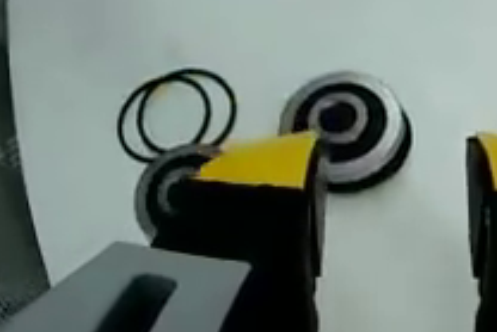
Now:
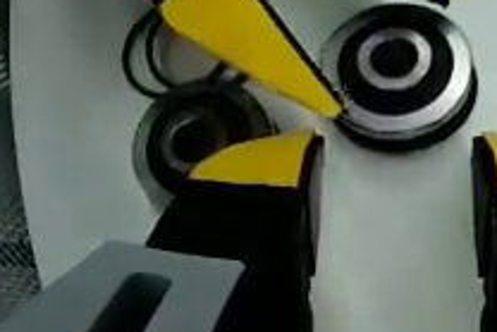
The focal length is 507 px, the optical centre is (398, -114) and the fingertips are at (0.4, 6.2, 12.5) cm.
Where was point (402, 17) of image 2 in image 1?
[343, 84]
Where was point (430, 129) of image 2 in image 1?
[372, 172]
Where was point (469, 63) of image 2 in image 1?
[401, 118]
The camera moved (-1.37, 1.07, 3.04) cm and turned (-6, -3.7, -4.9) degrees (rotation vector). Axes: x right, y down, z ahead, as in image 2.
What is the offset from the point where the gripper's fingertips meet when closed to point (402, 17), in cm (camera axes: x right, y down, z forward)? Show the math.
Same point in image 1: (343, 84)
Lens distortion: too large to triangulate
Estimated depth: about 14.4 cm
Right of the camera = (x - centre x) * depth / focal length = (402 - 398) * 14.4 / 507 = 0.1 cm
Down from the camera = (y - centre y) * depth / focal length = (17 - (-114)) * 14.4 / 507 = 3.7 cm
Offset = (right, down, depth) - fingertips = (0.1, 3.7, 14.4) - (0.4, 6.2, 12.5) = (-0.3, -2.5, 1.9) cm
Would closing now pinch that exact spot? no
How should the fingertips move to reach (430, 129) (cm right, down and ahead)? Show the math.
Same point in image 1: (372, 172)
Lens distortion: too large to triangulate
Estimated depth: about 12.2 cm
Right of the camera: about 0.8 cm
Down from the camera: about 6.4 cm
Offset = (right, down, depth) - fingertips = (0.8, 6.4, 12.2) - (0.4, 6.2, 12.5) = (0.4, 0.2, -0.3) cm
Would closing now pinch that exact spot? yes
